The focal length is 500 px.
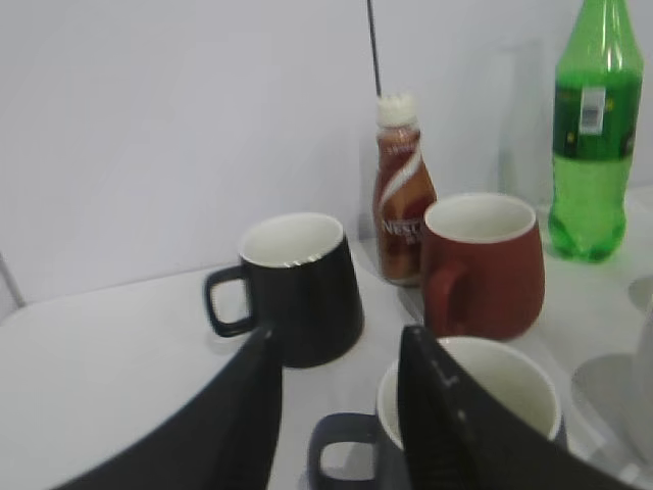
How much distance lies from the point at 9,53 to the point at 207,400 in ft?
1.48

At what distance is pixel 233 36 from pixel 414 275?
0.863ft

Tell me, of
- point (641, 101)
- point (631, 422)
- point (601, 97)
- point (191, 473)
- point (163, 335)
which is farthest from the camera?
point (641, 101)

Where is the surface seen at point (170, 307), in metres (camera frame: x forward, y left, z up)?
(0.468, 0.145, -0.074)

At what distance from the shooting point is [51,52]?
426mm

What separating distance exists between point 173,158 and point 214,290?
0.13 m

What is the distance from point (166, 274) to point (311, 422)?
268mm

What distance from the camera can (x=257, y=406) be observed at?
3.58 inches

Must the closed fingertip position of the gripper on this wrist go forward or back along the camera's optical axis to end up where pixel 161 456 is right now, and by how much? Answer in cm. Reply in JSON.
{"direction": "back", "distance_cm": 5.2}

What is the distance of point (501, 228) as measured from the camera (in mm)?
385

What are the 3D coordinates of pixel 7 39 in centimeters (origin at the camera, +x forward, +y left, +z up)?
(41.6, 26.3, 15.5)

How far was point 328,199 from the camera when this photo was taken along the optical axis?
0.52 meters

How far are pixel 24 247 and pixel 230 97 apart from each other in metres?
0.25

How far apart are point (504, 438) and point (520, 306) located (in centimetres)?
30.3

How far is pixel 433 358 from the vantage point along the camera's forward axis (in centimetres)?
9.8

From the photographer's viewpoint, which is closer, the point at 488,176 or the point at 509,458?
the point at 509,458

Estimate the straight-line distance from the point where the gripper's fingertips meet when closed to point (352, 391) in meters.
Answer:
0.24

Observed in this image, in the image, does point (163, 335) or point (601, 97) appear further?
point (163, 335)

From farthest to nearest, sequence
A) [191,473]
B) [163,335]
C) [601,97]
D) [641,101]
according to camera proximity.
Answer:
1. [641,101]
2. [163,335]
3. [601,97]
4. [191,473]

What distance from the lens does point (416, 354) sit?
0.10 metres

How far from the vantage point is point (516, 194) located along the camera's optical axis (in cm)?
55.1

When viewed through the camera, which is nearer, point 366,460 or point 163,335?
point 366,460

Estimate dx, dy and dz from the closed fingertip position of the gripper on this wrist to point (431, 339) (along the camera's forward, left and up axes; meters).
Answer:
(-0.012, -0.020, 0.011)

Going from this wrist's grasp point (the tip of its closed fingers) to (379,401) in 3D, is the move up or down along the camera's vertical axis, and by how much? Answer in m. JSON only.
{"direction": "down", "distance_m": 0.044}

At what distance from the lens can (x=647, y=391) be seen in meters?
0.26

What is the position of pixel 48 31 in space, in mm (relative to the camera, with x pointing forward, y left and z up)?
(419, 230, 163)

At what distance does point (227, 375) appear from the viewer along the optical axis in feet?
0.30
